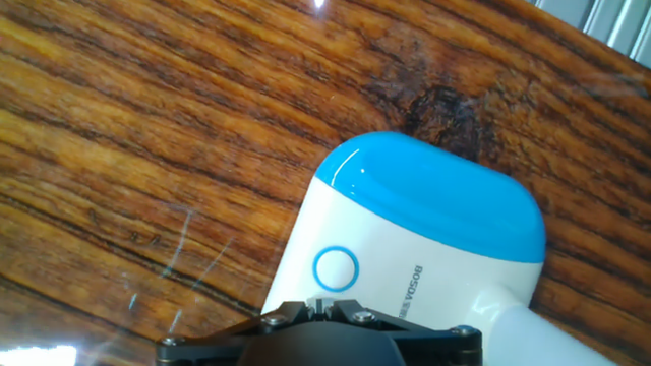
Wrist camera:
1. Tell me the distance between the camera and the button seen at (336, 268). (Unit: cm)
Roughly 26.0 centimetres from the viewpoint.
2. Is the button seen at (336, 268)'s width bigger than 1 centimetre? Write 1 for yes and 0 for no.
1
